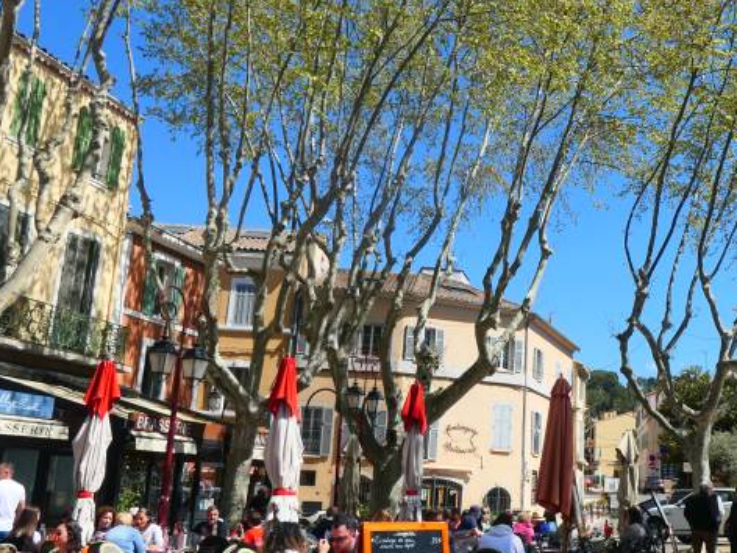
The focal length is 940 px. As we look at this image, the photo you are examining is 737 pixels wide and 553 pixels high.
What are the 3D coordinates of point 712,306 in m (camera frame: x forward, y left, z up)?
(20.57, -7.68, -0.69)

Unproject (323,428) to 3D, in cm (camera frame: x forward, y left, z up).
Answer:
(3424, 158, -546)

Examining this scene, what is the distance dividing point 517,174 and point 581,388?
37570 mm

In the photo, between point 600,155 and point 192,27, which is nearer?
point 192,27

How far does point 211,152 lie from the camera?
52.6 feet

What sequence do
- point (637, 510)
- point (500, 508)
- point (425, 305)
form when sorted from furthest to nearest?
1. point (500, 508)
2. point (425, 305)
3. point (637, 510)

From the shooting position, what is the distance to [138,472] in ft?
75.6

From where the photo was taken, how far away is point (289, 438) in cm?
1203

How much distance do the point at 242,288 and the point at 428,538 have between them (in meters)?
26.7

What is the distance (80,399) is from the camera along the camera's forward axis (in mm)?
18151

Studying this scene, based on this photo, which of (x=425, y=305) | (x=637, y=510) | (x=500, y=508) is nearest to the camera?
(x=637, y=510)

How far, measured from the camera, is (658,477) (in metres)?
50.9

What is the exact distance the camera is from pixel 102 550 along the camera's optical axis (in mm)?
10279

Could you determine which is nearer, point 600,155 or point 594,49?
point 594,49

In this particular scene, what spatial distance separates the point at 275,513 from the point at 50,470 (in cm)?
1066

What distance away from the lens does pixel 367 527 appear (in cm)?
644

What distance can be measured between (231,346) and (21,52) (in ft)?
51.3

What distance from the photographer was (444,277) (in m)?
20.1

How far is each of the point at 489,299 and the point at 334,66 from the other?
211 inches

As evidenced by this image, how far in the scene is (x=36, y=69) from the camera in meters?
19.7

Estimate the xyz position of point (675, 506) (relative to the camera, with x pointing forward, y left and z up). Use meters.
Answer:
(27.56, -9.07, -6.81)

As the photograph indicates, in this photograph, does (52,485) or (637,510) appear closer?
(637,510)

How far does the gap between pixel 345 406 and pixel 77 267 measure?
7.55 metres
